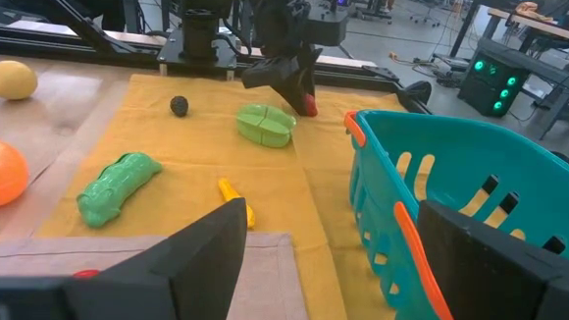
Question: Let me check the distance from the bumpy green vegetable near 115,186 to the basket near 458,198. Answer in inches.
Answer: 12.9in

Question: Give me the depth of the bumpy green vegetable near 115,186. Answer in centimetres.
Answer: 26.0cm

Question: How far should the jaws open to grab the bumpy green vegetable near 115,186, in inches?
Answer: 1.2in

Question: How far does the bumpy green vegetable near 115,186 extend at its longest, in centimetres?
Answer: 7.9cm

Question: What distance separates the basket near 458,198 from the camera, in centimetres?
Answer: 33.6cm

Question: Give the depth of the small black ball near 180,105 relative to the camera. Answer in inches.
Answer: 16.0in

